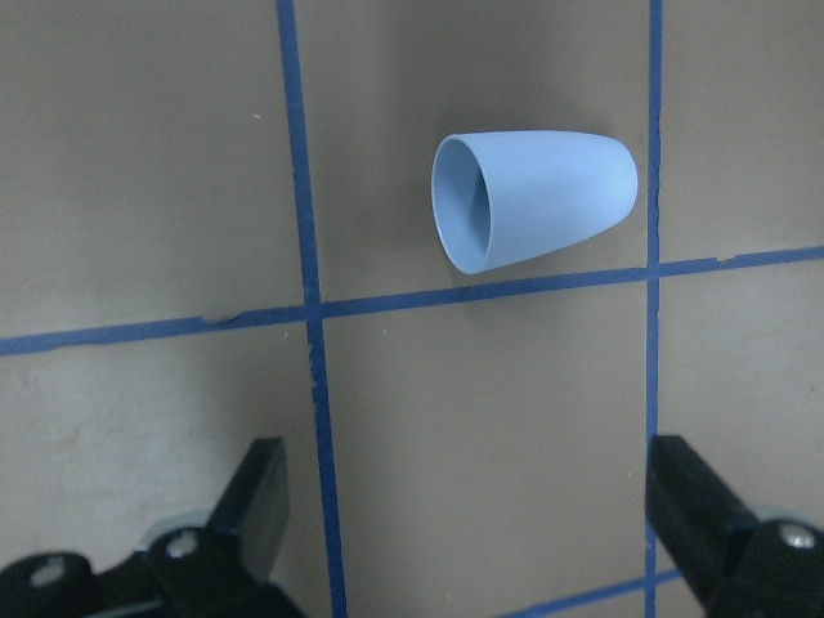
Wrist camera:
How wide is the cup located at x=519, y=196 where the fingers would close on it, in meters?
approx. 0.070 meters
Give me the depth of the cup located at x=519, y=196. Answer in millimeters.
approx. 316 millimeters
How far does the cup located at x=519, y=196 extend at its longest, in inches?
approx. 4.8 inches
